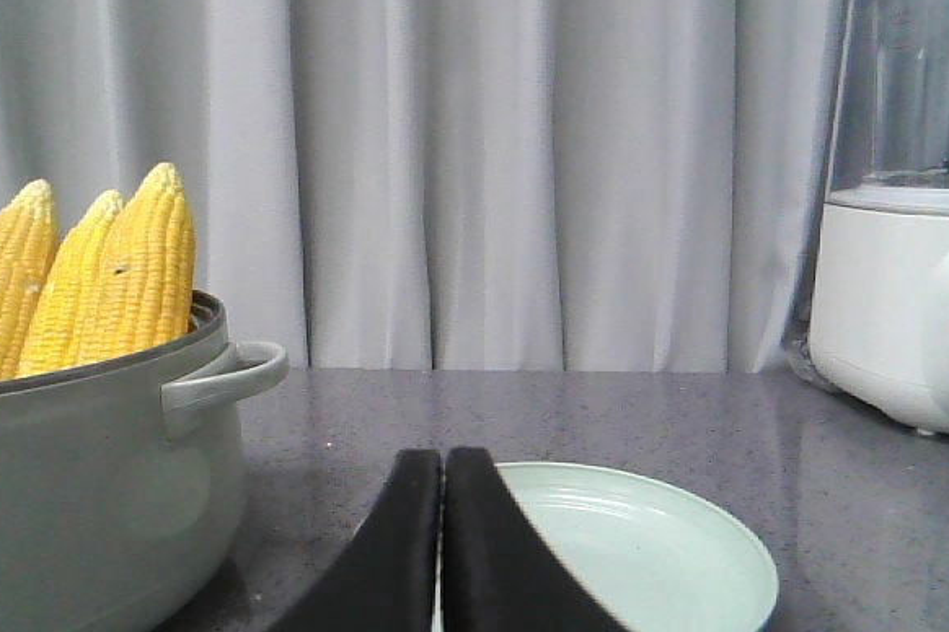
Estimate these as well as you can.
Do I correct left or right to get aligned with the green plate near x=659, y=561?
right
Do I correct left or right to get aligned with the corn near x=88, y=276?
left
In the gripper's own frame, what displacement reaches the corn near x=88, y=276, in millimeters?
183 left, 68 down, 305 forward
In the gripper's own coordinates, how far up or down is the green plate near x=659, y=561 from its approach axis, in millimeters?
189 down
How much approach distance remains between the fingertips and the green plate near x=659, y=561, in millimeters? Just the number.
226
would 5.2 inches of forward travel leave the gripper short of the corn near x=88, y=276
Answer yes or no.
Yes
